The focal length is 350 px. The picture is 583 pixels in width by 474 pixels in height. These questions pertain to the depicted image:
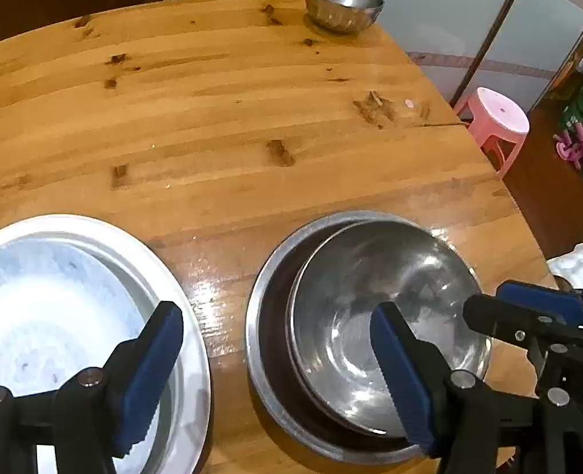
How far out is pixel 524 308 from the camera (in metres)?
0.132

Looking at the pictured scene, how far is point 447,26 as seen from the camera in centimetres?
94.2

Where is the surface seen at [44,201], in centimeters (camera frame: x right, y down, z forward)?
(-20.6, -2.8, 24.2)

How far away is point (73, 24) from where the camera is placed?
0.369m

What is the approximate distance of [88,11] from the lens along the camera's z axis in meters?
1.028

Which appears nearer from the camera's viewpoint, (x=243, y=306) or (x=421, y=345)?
(x=421, y=345)

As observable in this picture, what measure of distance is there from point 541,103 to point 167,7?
2.433 metres

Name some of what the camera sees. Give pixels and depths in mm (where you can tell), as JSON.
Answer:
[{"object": "small steel bowl", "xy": [344, 3]}, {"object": "wider white plate", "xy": [191, 330]}, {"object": "pink stool", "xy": [501, 118], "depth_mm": 1063}, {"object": "wider steel bowl", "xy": [270, 306], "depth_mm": 181}, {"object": "large steel bowl", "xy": [337, 308], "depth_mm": 201}, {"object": "round wooden table", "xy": [190, 106], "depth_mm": 314}]

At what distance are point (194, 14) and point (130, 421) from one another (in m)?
0.496

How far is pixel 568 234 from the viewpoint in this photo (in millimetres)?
1302

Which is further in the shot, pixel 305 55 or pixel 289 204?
pixel 305 55

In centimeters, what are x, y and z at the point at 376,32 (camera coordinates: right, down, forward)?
(13.1, -30.1, 45.1)

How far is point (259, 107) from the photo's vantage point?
1.073 feet

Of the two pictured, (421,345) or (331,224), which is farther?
(331,224)

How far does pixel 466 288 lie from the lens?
196 mm

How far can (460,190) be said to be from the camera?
0.321 meters

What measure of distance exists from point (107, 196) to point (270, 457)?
0.227 meters
